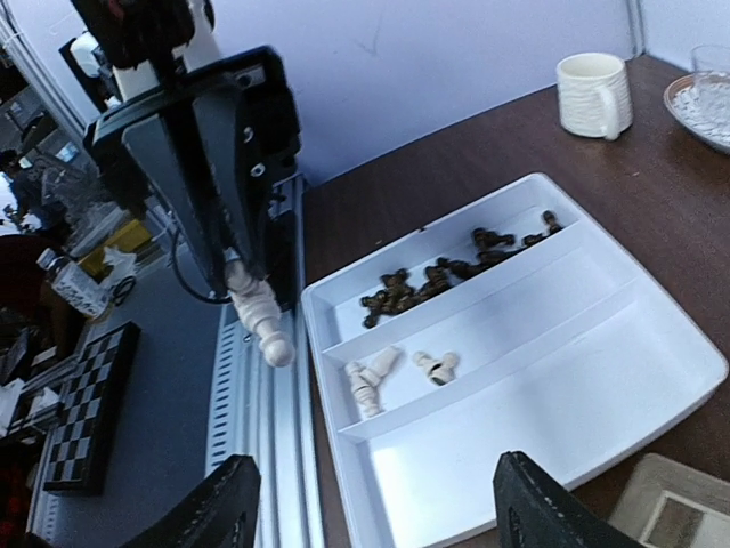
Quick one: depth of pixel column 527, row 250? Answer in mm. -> 315mm.
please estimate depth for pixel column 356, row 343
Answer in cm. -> 33.6cm.
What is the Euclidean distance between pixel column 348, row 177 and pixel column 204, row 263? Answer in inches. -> 19.4in.
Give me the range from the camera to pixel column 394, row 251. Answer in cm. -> 38.6cm.
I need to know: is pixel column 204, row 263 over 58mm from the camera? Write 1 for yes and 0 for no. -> 1
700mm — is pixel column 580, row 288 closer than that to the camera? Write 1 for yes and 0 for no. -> 1
